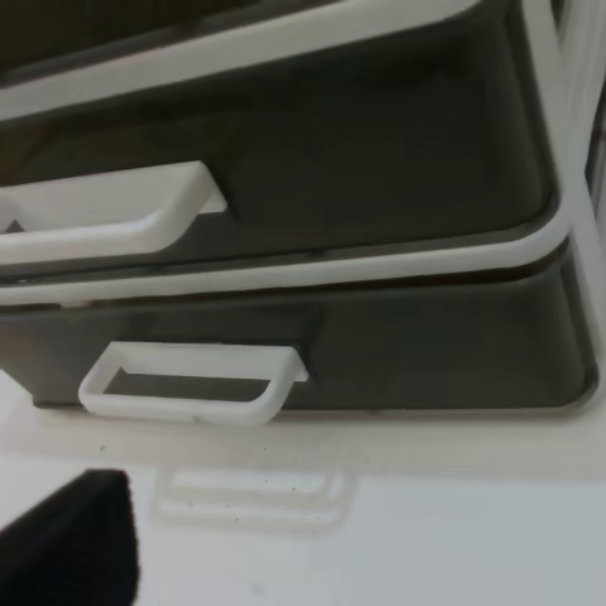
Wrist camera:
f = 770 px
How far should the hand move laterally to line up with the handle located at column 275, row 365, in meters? 0.055 meters left
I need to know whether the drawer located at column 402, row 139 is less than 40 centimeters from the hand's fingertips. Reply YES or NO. YES
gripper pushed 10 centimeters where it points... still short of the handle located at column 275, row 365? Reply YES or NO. YES
